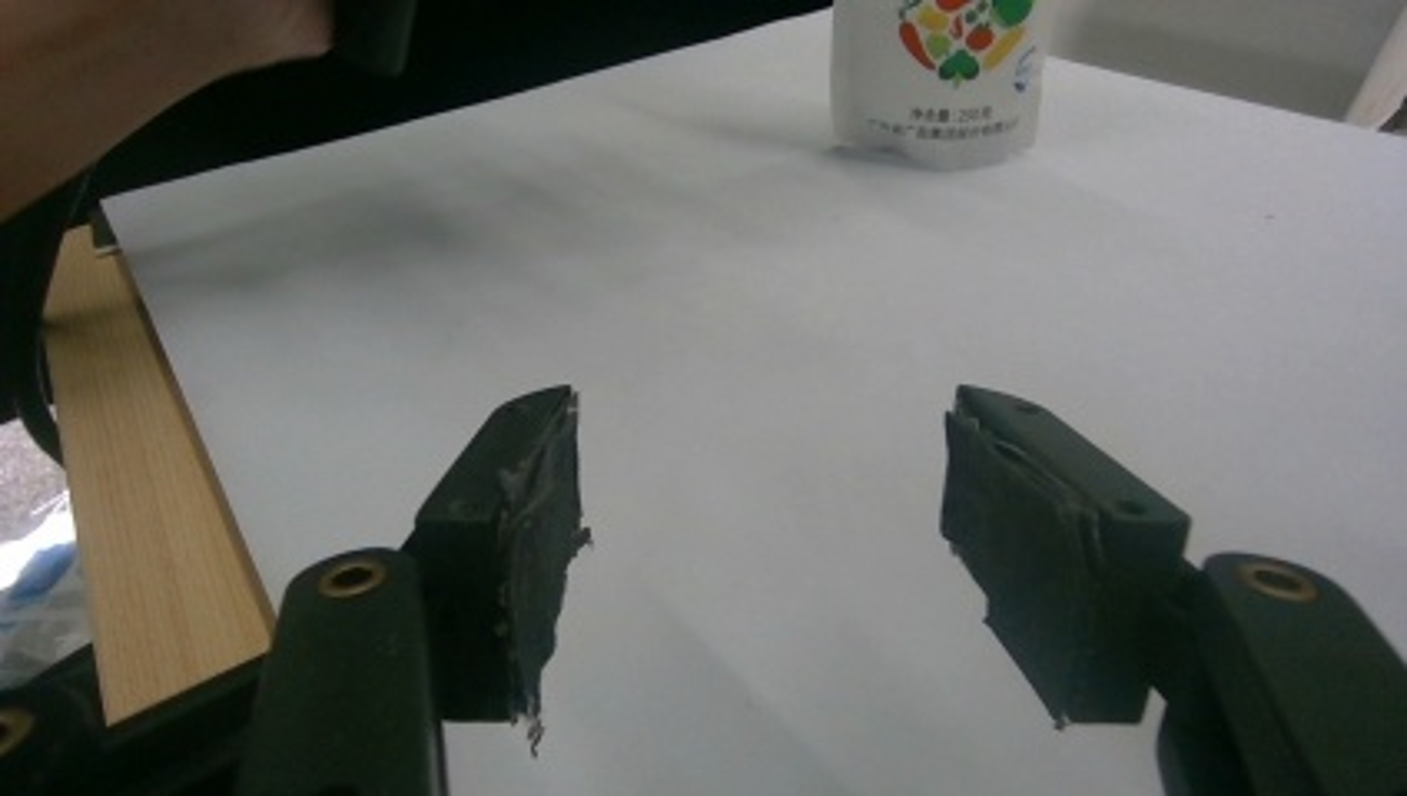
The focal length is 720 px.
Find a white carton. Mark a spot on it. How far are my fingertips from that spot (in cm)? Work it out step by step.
Where the fingertips would meet: pixel (759, 439), depth: about 11.2 cm
White carton: pixel (940, 77), depth: about 31.0 cm
Forward = object depth - fingertip depth = 31.0 - 11.2 = 19.8 cm
Right of the fingertips: about 9.4 cm
Down from the fingertips: about -14.4 cm
Total distance = sqrt(forward^2 + right^2 + down^2) = sqrt(19.8^2 + 9.4^2 + (-14.4)^2) = 26.2 cm
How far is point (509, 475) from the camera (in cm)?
7.6
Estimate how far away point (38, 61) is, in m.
0.208
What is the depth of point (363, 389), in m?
0.233
